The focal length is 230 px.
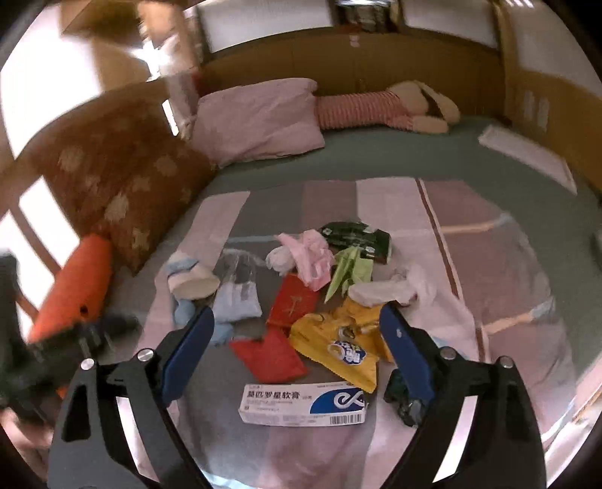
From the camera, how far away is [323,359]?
218 mm

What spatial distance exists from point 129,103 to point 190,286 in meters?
0.65

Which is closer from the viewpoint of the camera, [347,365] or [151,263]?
[347,365]

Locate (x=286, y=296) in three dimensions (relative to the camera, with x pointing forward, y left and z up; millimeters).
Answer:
(311, 16, -71)

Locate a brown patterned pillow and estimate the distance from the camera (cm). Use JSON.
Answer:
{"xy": [120, 181], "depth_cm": 42.9}

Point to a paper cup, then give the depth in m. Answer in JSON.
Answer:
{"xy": [194, 287], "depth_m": 0.334}

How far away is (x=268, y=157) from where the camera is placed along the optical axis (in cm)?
73.5

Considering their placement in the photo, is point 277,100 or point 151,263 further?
point 277,100

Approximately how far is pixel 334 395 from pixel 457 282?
0.24 m

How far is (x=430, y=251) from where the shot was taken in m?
0.34

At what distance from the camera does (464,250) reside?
323 millimetres

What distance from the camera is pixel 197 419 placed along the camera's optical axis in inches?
8.32

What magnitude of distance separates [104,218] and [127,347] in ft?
1.01

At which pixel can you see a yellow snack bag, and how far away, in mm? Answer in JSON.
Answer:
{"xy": [339, 348], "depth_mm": 202}

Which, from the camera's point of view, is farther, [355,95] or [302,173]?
[355,95]

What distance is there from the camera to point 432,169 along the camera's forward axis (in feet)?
1.74

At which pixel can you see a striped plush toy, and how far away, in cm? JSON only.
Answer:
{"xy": [384, 107], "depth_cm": 78.4}

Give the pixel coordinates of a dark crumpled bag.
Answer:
[405,399]

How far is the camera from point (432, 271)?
312mm

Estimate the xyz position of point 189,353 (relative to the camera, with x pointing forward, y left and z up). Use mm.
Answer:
(83, 46, -46)

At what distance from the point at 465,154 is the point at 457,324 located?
636mm

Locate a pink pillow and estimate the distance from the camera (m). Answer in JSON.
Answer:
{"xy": [260, 117], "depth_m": 0.735}

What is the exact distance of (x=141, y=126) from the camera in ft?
1.64
